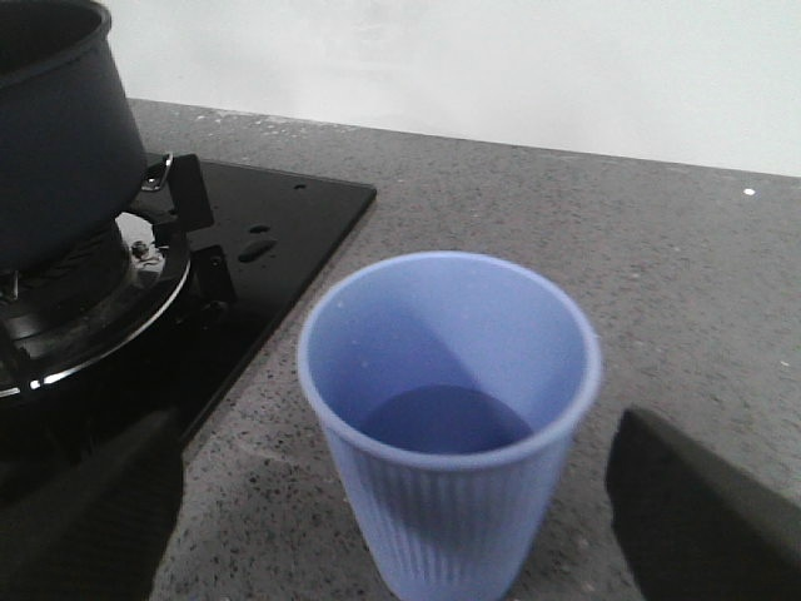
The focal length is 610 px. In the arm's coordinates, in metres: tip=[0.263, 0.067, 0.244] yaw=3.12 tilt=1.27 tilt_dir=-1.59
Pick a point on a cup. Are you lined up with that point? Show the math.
Cup: at (449, 420)
Where the gripper would land if lowered vertically: below the image
Error right in the image ≈ 0.015 m
Error up in the image ≈ 0.075 m
Image right, in the arm's axes = (cos(yaw), sin(yaw)) = (cos(3.12), sin(3.12)) = (-1.000, 0.022)
Image up, in the arm's axes = (-sin(yaw), cos(yaw)) = (-0.022, -1.000)
Move = error right * image right + error up * image up = 0.015 * (-1.000, 0.022) + 0.075 * (-0.022, -1.000) = (-0.017, -0.075) m
Target = tip + move = (0.263, 0.067) + (-0.017, -0.075) = (0.246, -0.008) m
Distance to move = sqrt((-0.017)^2 + (-0.075)^2) = 0.077 m
Lined up (within 0.02 m)? 0.077 >= 0.02, so no
